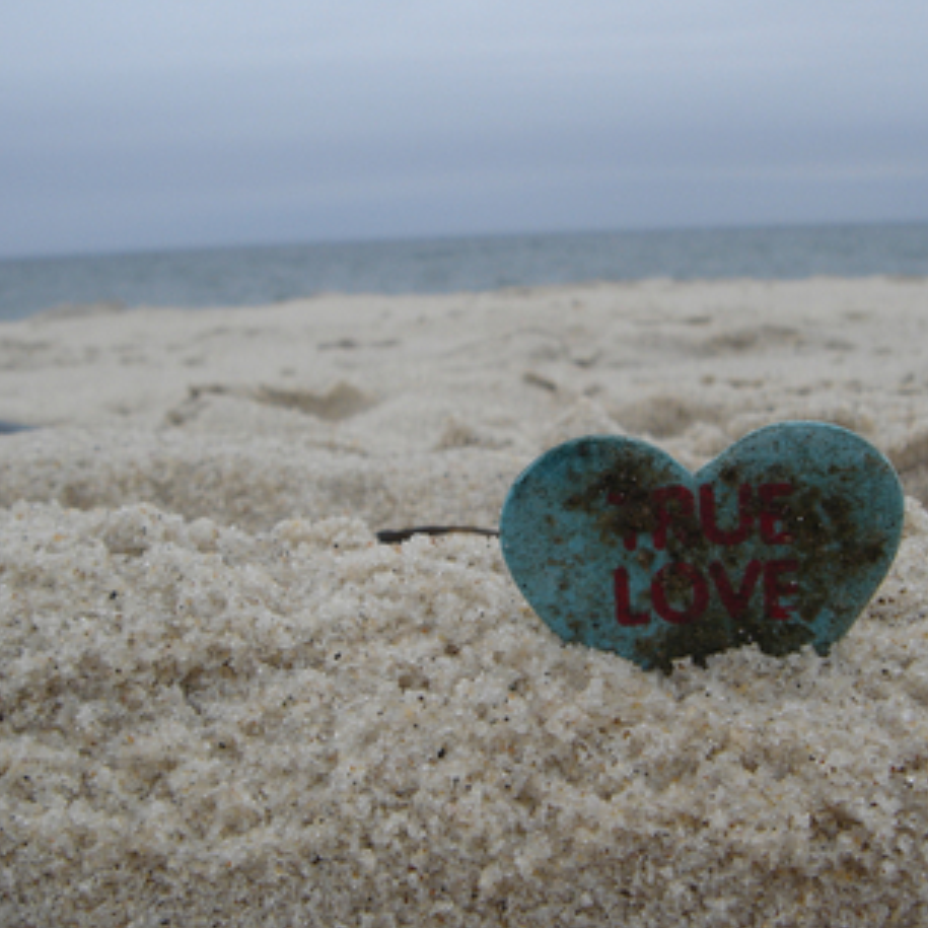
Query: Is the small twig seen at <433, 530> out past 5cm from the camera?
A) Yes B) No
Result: A
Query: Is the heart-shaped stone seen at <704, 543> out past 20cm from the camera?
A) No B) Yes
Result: A
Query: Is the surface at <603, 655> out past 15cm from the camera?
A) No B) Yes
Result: A
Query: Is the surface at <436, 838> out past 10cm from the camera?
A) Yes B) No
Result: B
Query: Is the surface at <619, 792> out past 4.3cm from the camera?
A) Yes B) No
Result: A
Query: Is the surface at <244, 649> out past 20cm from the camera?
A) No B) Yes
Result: A
